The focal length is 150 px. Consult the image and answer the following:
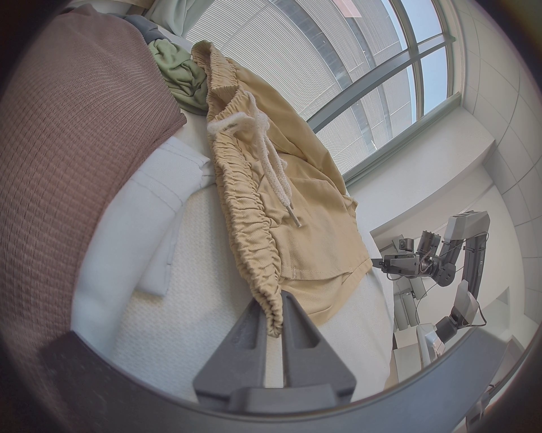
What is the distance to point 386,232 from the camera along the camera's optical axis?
207.5 centimetres

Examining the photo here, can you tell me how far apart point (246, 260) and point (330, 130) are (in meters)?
1.71

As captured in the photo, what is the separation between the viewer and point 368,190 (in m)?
1.81

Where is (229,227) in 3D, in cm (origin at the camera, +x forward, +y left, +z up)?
(7.7, 2.2, -0.6)

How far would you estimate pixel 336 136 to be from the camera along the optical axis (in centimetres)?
141.5

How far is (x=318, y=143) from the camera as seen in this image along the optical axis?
0.648ft

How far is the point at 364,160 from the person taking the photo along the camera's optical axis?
5.626ft

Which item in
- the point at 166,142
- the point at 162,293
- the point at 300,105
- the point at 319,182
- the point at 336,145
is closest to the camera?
the point at 162,293

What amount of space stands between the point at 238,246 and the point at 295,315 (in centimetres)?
4.4

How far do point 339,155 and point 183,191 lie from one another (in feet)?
6.51

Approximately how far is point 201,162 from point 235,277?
0.07 metres

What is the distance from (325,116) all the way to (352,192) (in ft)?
3.85

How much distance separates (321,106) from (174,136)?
1.57m

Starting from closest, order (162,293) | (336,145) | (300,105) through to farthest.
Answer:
1. (162,293)
2. (300,105)
3. (336,145)

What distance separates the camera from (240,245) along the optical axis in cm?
7.0

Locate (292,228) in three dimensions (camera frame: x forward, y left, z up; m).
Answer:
(0.112, -0.016, -0.009)

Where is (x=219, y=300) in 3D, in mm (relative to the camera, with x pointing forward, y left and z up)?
(61, 24, -40)

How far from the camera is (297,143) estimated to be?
0.584ft

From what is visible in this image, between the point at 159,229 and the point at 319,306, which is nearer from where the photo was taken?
the point at 159,229

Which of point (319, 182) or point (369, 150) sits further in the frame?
point (369, 150)

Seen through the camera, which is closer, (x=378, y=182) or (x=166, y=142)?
(x=166, y=142)

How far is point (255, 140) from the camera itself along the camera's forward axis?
97mm

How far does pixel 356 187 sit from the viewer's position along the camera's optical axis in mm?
1931
